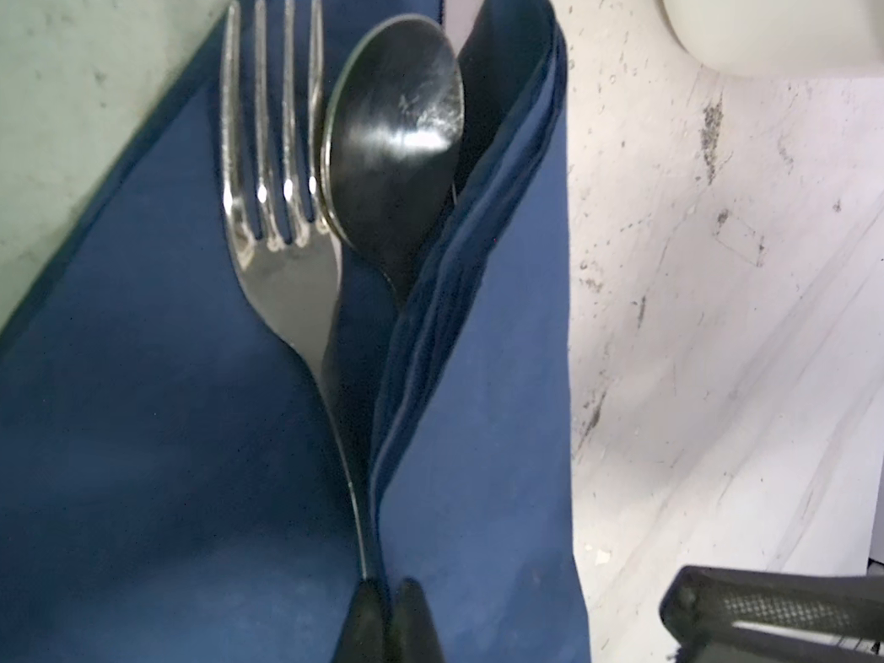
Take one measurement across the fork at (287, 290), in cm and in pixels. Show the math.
Real size ≈ 1.9 cm
Edges: (245, 295), (340, 285)
Apparent size = √((340 − 245)² + (295 − 285)²) = 96 px
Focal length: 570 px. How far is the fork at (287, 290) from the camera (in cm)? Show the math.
Depth = focal length × real size ÷ apparent size = 570 × 1.9 ÷ 96 = 11.3 cm
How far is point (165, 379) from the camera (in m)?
0.10
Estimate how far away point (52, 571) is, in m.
0.09
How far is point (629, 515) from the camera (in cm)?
21.2
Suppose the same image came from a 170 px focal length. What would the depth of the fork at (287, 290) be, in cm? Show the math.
Depth = focal length × real size ÷ apparent size = 170 × 1.9 ÷ 96 = 3.4 cm
